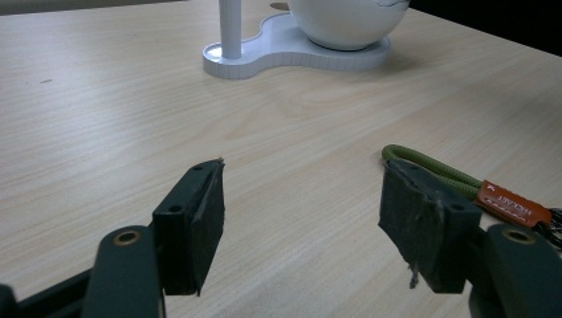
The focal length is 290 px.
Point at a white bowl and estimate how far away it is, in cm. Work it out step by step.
Location: (343, 24)
Edges: (298, 25), (396, 25)
Apparent span = 396 - 298 = 98 px
True span ≈ 10.3 cm
Distance = focal length × true span / apparent span = 290 × 10.3 / 98 = 30.5 cm
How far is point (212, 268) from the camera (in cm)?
13.7
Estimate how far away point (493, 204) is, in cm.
17.9
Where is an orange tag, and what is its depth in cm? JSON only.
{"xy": [508, 206], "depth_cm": 17.7}
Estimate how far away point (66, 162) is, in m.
0.177
